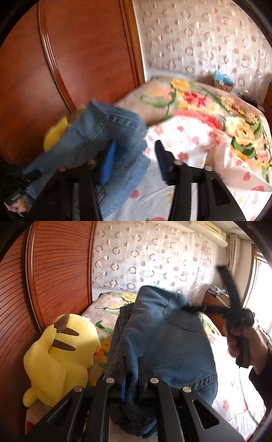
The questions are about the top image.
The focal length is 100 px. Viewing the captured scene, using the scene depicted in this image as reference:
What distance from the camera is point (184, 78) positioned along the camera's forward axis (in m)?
1.463

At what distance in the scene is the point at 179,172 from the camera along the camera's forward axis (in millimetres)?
65

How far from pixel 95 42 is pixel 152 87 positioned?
1.946 feet

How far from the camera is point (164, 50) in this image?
135.0cm

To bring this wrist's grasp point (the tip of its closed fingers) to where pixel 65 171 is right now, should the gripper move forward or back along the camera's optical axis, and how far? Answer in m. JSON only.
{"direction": "back", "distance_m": 0.067}

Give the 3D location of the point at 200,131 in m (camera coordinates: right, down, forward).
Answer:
(0.329, 0.077, 0.464)

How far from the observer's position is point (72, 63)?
478mm

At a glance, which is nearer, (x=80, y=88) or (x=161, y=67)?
(x=80, y=88)

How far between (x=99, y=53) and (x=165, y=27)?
1167 millimetres

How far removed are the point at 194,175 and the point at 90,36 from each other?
0.764 m

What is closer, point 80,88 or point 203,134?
point 203,134

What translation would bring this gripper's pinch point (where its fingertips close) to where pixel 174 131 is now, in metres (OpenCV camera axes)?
(0.180, 0.032, 0.345)

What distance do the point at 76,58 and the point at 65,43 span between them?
124mm

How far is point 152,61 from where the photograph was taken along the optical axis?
1588 mm

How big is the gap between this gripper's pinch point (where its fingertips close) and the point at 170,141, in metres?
0.343

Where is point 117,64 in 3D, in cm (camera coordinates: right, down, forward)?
(-14.0, -41.0, 75.7)

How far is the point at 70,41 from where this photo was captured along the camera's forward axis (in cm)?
40.0

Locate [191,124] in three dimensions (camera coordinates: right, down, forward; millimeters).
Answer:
(296, 43, 500)

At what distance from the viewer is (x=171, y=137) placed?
44.8cm

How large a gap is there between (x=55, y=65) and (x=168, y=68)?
60.81 inches

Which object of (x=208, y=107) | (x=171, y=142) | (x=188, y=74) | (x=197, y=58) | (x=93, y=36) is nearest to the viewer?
(x=171, y=142)

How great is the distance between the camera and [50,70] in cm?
38.9

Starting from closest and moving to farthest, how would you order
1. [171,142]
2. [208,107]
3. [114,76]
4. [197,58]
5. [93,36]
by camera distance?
[171,142] < [93,36] < [208,107] < [114,76] < [197,58]

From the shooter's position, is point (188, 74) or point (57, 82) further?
point (188, 74)

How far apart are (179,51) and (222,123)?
1.206 metres

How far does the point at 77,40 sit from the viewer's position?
1.427 feet

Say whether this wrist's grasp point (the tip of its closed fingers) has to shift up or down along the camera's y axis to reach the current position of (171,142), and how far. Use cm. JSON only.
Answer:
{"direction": "down", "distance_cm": 7.2}
